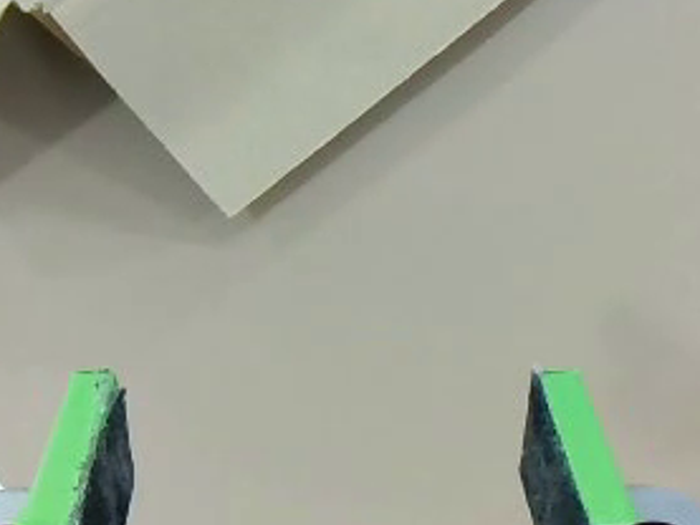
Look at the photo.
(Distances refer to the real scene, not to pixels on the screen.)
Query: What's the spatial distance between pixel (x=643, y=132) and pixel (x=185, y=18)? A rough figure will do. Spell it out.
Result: Twenty-three centimetres
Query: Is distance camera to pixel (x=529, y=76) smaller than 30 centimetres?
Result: No
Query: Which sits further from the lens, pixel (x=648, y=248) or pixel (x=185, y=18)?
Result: Pixel (x=648, y=248)
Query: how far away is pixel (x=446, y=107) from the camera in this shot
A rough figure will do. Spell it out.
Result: Forty-three centimetres
